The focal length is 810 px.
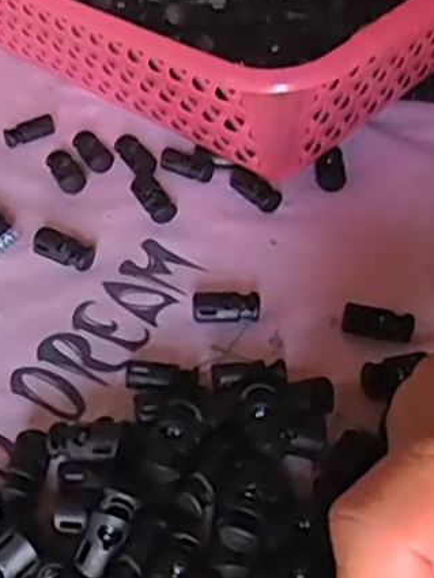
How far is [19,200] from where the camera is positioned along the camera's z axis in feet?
1.284

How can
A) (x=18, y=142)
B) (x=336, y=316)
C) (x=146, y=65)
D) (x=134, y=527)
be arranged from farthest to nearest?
1. (x=18, y=142)
2. (x=146, y=65)
3. (x=336, y=316)
4. (x=134, y=527)

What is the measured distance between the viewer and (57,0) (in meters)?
0.390

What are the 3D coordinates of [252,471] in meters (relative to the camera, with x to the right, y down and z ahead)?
(0.011, 0.058, 0.263)

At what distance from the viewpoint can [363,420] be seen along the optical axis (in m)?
0.303

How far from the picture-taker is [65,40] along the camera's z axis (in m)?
0.420

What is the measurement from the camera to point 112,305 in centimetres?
34.1

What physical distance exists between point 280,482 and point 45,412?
9.0 centimetres

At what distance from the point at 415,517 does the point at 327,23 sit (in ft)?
1.052

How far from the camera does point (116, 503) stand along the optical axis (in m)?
0.250

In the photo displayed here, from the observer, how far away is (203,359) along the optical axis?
32.2 centimetres

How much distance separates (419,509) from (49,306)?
21.3 centimetres

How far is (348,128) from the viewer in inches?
15.72

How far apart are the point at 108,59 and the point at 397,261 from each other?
0.175 meters

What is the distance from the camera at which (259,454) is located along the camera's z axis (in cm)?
26.9

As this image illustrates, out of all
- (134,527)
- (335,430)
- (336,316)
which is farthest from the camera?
(336,316)

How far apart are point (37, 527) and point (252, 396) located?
8.4 centimetres

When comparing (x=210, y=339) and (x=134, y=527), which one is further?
(x=210, y=339)

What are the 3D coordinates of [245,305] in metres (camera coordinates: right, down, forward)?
(0.012, 0.007, 0.336)

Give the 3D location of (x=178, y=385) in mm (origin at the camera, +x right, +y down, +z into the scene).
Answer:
(-14, 35, 301)

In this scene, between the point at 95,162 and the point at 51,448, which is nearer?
the point at 51,448

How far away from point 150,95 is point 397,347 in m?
0.176

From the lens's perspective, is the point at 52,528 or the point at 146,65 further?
the point at 146,65
